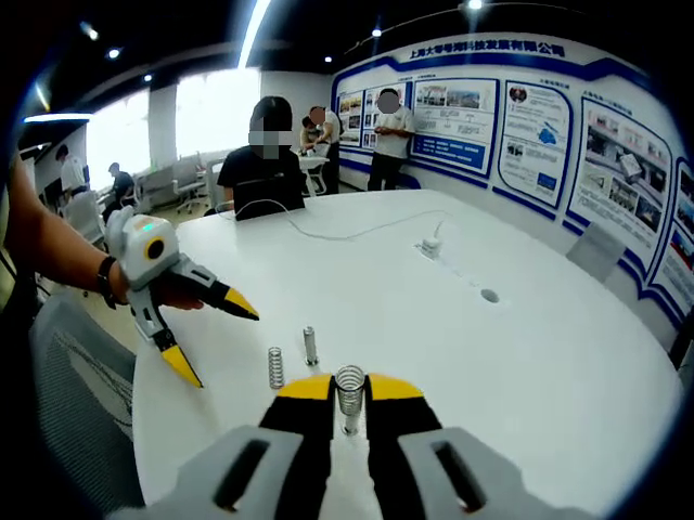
Prompt: What's the camera's distance to pixel <241, 251>? Roughly is fine.
Response: 470 millimetres

Prompt: is pixel <252, 148> behind pixel <504, 283> depth-wise
True or false?
Response: true

Prompt: Need depth of pixel <338, 245> from the camera. Roughly is fine.
Response: 510 millimetres

Prompt: What's the depth of pixel <486, 290> in this frame? Roughly is fine.
Response: 391 millimetres

